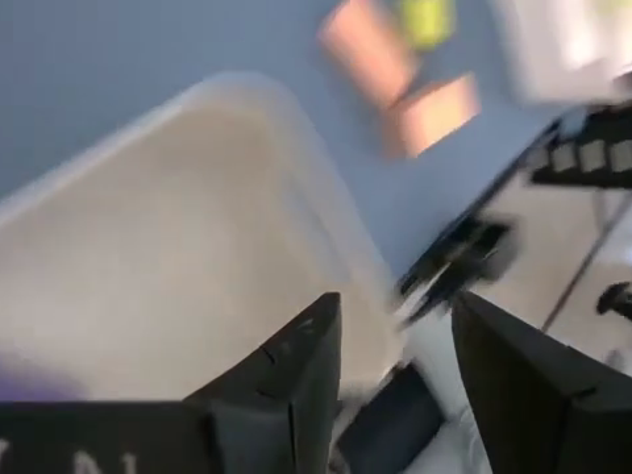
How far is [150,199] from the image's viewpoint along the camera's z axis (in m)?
0.203

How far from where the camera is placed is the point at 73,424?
0.036 m

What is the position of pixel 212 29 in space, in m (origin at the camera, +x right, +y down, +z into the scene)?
(-0.049, -0.099, 0.209)

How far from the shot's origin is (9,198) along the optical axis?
0.174m

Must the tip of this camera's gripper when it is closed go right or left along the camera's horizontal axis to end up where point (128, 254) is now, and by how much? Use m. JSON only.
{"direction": "left", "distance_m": 0.104}

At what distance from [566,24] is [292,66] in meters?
0.220

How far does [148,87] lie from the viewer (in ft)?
0.643

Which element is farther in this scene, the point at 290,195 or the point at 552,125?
the point at 552,125

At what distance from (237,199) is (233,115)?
0.140 ft

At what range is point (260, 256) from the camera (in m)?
0.240

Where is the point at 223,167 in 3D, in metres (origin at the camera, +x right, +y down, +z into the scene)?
(-0.046, -0.035, 0.221)

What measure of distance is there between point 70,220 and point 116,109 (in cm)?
5.1

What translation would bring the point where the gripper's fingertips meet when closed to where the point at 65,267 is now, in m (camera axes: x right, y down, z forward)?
(-0.125, -0.007, 0.080)

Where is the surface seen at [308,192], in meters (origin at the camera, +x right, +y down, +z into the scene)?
(-0.004, -0.026, 0.253)

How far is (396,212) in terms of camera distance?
0.300m

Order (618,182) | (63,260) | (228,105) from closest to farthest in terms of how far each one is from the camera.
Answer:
(63,260) → (228,105) → (618,182)

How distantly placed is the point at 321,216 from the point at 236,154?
0.066 m

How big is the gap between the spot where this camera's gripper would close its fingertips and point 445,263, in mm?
207

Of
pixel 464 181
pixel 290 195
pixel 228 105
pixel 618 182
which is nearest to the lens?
pixel 228 105

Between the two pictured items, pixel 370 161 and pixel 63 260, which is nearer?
pixel 63 260

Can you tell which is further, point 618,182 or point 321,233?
point 618,182

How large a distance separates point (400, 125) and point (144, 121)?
5.71 inches

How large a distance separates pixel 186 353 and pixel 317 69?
0.171 metres

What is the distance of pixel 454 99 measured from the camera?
0.275 meters

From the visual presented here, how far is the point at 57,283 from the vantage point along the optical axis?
0.187m

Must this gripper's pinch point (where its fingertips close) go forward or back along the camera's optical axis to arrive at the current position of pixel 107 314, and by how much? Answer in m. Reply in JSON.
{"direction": "forward", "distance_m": 0.091}

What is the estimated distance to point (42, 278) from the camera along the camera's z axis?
18.4cm
